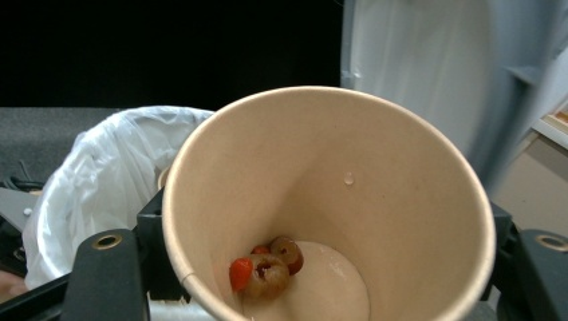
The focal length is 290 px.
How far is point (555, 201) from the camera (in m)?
1.112
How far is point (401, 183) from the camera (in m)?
0.097
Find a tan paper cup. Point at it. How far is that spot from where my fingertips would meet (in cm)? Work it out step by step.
Where the fingertips would meet: pixel (306, 177), depth ~ 11.2 cm
Tan paper cup: pixel (318, 166), depth ~ 12.5 cm
Forward = object depth - fingertip depth = 12.5 - 11.2 = 1.3 cm
Right of the fingertips ~ 0.6 cm
Down from the fingertips ~ -0.4 cm
Straight-line distance = sqrt(forward**2 + right**2 + down**2) = sqrt(1.3**2 + 0.6**2 + (-0.4)**2) = 1.5 cm
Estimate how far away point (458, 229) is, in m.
0.075
